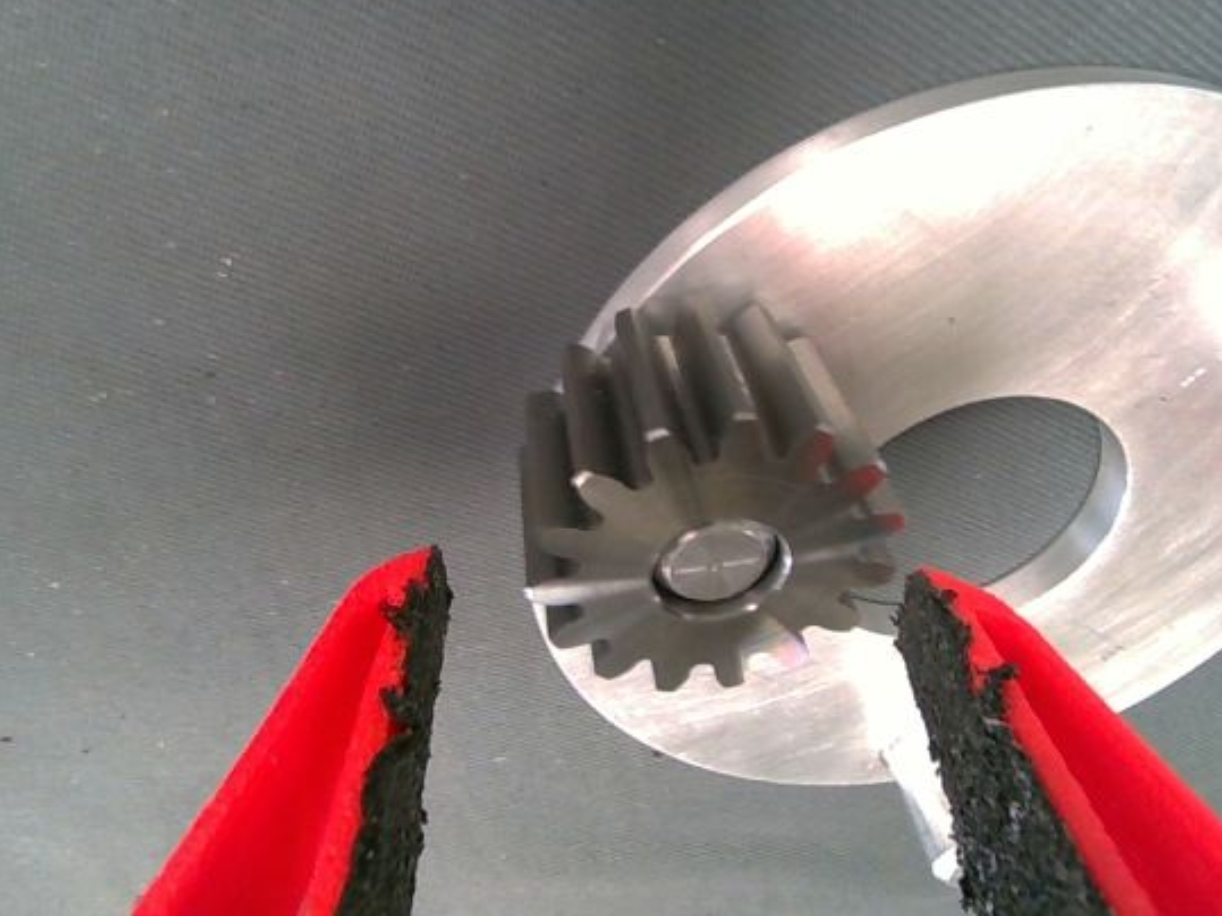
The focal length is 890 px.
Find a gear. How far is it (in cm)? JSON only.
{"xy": [710, 509], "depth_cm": 8.8}
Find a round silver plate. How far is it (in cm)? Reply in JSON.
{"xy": [1080, 236], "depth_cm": 10.6}
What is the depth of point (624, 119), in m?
0.099
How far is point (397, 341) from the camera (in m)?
0.111
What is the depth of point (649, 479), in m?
0.086
